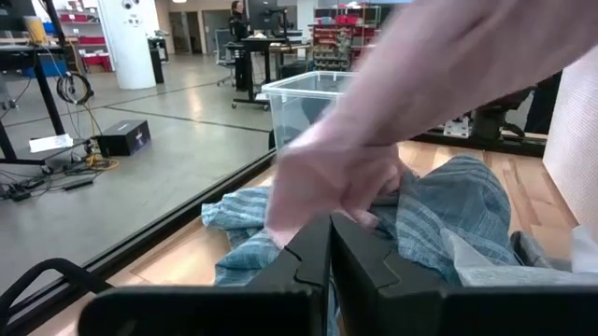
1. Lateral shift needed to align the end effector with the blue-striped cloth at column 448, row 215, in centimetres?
right 10.2 cm
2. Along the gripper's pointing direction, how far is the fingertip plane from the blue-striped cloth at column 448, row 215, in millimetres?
about 109 mm
